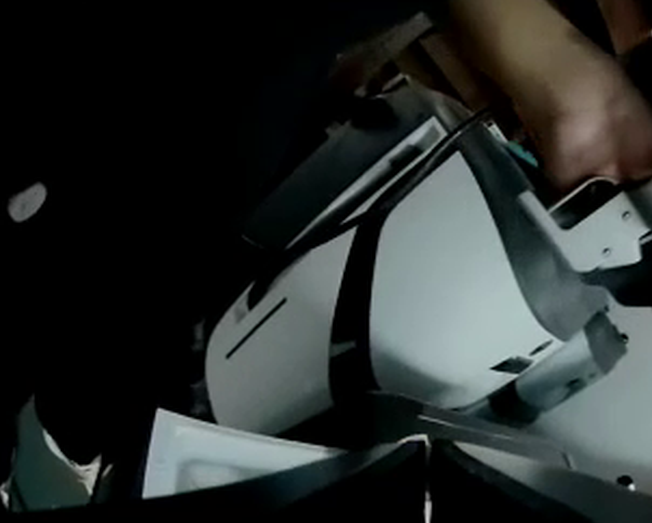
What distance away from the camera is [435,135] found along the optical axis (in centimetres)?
52.3

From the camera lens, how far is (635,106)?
0.107 meters

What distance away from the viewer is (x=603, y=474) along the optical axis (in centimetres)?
86.2

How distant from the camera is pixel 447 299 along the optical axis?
0.446 meters

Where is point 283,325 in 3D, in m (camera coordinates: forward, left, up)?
(0.644, 0.083, -0.121)

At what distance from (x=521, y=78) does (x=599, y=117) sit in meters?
0.052

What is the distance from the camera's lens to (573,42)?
12.8 cm

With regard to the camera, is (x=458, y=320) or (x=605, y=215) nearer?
(x=605, y=215)

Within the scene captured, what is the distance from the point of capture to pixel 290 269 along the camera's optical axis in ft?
2.227

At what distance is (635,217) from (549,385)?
105.4cm

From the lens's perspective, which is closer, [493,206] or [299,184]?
[493,206]

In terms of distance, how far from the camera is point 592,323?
2.558ft

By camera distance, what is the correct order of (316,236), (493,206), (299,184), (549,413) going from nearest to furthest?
(493,206)
(316,236)
(299,184)
(549,413)

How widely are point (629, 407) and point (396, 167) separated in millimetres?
1411

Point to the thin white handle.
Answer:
(428,491)

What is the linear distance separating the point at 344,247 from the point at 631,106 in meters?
0.493

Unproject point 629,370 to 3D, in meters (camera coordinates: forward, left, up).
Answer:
(0.959, -1.282, -0.477)

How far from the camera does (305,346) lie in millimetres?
585
